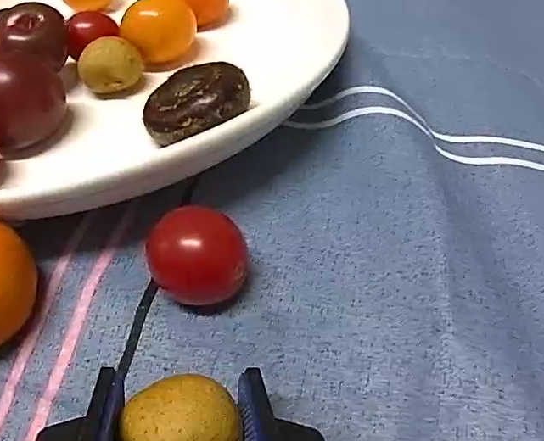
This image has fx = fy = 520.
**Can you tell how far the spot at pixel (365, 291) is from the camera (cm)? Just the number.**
16.0

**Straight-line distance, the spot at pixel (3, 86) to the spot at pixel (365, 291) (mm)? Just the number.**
154

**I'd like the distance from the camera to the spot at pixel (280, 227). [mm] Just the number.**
180

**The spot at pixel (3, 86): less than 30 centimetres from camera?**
yes

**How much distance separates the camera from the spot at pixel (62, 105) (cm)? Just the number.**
20.1

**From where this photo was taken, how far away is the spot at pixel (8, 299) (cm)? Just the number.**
13.6

